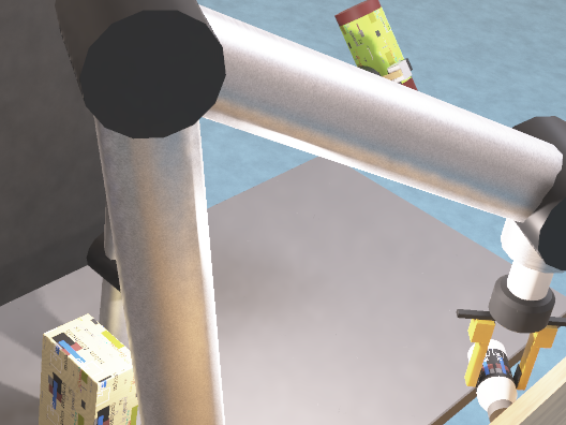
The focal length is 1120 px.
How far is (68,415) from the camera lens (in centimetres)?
123.7

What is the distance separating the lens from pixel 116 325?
51.67 inches

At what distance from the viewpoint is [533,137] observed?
3.429 feet

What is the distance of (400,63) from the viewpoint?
142.2 centimetres

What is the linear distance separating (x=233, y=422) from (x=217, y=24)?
0.662 metres

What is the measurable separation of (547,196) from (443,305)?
627 millimetres

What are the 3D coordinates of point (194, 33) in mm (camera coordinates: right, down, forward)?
(-63, -127, 797)

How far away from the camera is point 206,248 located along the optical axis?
3.159 ft

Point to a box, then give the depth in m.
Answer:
[87,398], 1.193 m

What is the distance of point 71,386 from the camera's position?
1210 mm

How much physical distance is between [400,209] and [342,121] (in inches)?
36.83

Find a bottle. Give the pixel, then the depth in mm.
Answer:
(495, 381), 1212 mm

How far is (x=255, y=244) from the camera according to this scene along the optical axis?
168.7 cm

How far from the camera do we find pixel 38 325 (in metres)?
1.465

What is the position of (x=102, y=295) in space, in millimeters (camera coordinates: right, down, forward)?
(-209, 96, 1302)

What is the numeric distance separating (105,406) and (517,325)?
17.48 inches
